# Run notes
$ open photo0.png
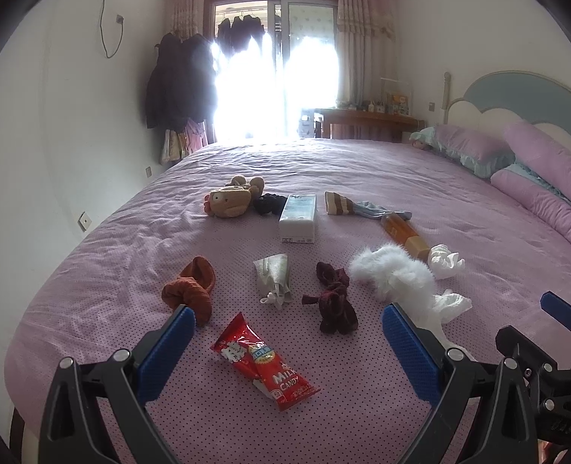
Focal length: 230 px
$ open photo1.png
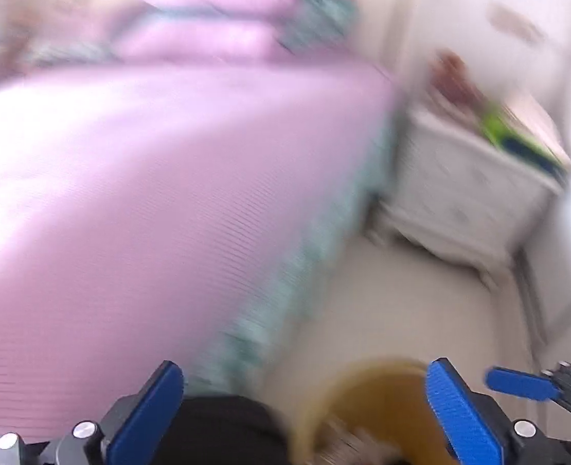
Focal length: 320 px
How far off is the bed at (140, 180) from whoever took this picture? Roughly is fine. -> 9 inches.
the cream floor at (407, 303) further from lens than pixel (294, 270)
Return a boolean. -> True
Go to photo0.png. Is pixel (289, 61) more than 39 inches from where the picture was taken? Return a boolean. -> True
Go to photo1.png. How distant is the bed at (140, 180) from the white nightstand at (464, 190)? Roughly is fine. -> 34 inches.
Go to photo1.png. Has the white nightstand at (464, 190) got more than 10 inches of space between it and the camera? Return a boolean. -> True
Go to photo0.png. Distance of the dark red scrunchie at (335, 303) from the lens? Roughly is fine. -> 9 inches.
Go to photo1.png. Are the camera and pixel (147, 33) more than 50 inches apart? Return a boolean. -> False
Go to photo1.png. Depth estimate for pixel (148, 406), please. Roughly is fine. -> 3 inches.
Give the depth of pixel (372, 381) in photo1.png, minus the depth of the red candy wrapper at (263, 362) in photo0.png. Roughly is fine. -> 10 inches.
